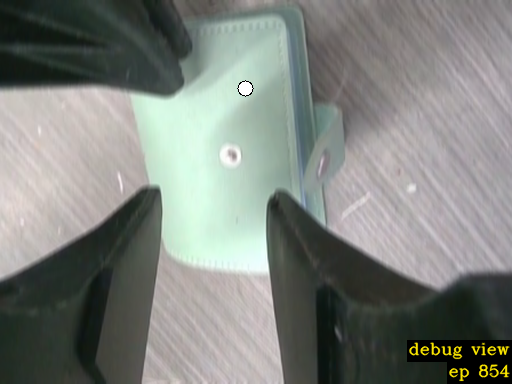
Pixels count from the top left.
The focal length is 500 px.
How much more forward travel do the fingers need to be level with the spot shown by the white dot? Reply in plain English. The spot shown by the white dot: 5.4 cm.
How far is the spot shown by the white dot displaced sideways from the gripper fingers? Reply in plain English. Roughly 1.3 cm right.
